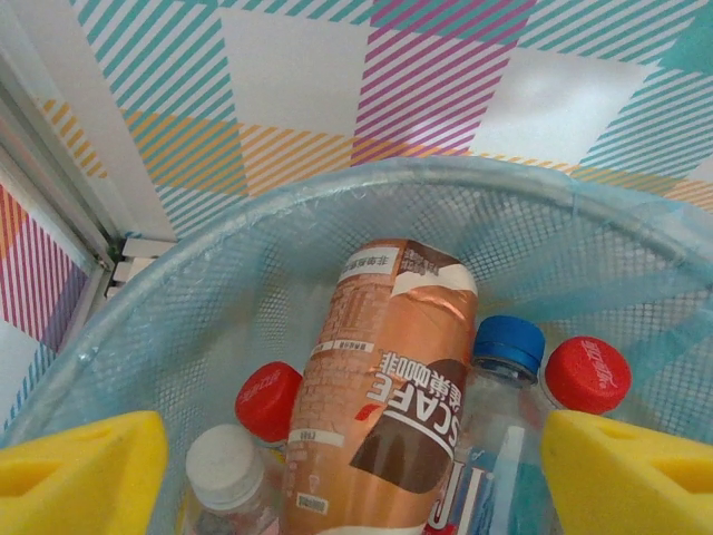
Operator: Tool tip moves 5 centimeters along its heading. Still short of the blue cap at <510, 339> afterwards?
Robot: Yes
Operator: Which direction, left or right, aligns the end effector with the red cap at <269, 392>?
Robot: Pretty sure it's left.
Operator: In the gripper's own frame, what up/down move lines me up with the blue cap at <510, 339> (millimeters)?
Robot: It's 40 millimeters down in the gripper's frame.
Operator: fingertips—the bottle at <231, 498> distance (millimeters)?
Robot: Around 114 millimeters to the bottle at <231, 498>.
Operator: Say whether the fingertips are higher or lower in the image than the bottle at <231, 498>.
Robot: In the image, the fingertips appear higher than the bottle at <231, 498>.
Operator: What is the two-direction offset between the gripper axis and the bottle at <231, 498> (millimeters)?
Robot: The sideways and vertical offset from the gripper's axis to the bottle at <231, 498> is 49 millimeters left and 89 millimeters down.
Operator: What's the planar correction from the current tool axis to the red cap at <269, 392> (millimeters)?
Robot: It's 33 millimeters left and 48 millimeters down in the gripper's frame.
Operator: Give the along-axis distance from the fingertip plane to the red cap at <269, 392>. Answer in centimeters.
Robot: Roughly 6.6 centimeters ahead of the tips.
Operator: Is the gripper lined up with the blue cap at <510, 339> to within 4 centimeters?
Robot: No
